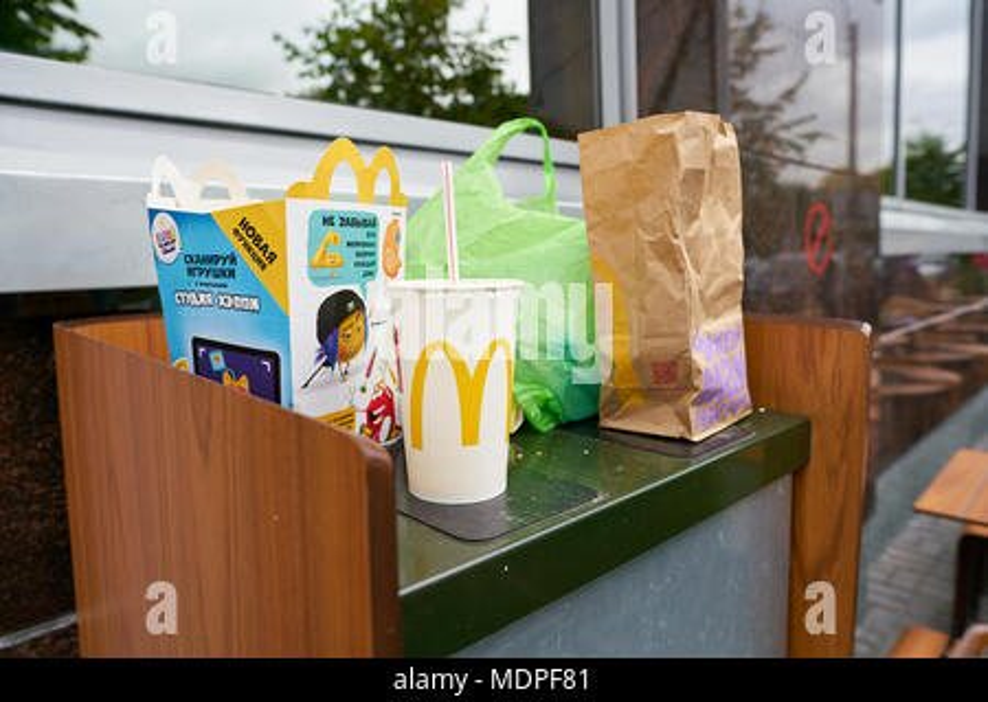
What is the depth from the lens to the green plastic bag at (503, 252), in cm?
86.6
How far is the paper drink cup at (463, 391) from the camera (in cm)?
60.9
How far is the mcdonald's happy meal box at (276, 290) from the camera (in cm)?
64.9
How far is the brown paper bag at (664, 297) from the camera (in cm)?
80.8
